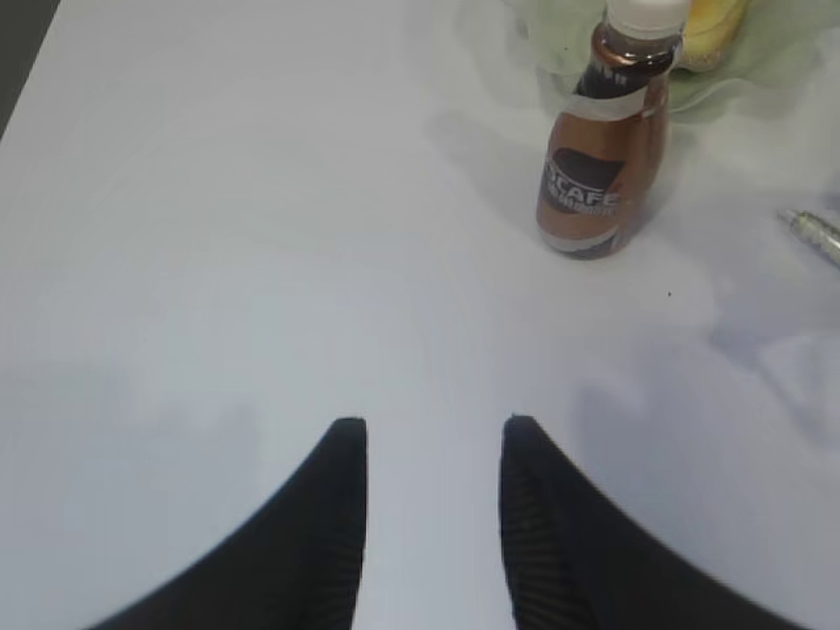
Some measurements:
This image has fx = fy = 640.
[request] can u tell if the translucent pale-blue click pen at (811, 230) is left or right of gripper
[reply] Right
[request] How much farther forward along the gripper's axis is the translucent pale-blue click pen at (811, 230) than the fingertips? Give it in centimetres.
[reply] 27.8 centimetres
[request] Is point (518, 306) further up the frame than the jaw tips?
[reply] Yes
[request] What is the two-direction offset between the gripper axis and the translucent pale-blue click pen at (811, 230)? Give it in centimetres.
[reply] Right 23.0 centimetres / down 3.2 centimetres
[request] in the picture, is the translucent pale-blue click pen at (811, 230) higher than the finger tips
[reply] Yes
